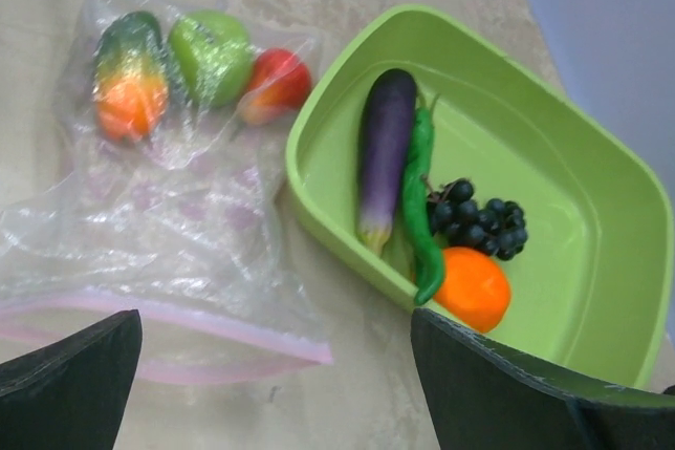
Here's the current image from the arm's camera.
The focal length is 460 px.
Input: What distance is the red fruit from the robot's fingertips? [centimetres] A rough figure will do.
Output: 29cm.
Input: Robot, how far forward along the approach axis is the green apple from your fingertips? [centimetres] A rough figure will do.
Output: Roughly 29cm ahead of the tips.
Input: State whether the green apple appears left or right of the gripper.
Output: For the green apple, it's left.
